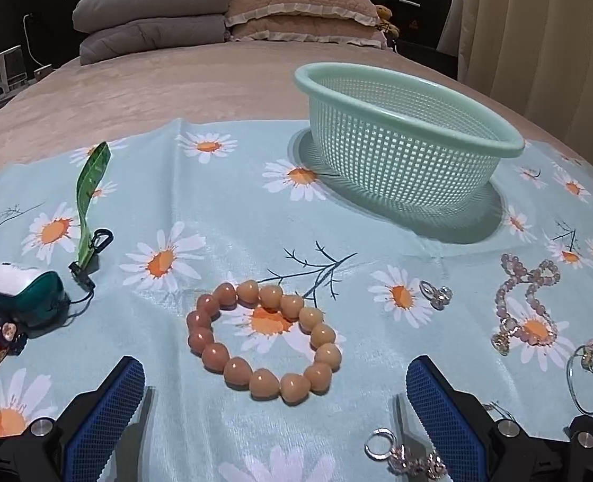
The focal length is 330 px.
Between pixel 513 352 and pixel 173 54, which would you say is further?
pixel 173 54

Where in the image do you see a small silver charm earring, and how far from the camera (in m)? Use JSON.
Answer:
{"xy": [405, 458], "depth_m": 0.109}

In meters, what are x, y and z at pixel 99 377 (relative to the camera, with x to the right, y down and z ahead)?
(-0.090, 0.062, 0.121)

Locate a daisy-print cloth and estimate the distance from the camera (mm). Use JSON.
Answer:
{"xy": [179, 209], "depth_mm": 214}

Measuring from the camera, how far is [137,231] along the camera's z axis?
0.660ft

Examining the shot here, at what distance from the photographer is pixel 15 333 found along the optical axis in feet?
0.41

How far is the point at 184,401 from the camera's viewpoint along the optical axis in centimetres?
11.9

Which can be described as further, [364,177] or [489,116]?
[489,116]

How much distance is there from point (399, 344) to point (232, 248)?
109mm

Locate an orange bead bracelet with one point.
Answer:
[263,342]

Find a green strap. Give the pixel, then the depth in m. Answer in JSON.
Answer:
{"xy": [83, 191], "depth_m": 0.223}

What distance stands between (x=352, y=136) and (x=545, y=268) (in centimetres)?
19.5

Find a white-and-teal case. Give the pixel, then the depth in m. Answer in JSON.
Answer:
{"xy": [18, 294], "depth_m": 0.124}

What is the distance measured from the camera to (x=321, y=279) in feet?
0.60

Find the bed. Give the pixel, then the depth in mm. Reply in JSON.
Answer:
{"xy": [169, 82], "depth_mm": 510}

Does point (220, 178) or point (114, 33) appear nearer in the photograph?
point (220, 178)

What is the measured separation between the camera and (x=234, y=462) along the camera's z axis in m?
0.10

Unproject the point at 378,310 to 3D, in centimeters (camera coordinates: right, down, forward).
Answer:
(4.4, 3.6, 16.9)

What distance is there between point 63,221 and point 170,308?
133mm

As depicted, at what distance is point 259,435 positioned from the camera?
0.369 ft

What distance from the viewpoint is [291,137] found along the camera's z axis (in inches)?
12.36

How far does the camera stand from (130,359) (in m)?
0.10

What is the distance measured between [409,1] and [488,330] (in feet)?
6.61
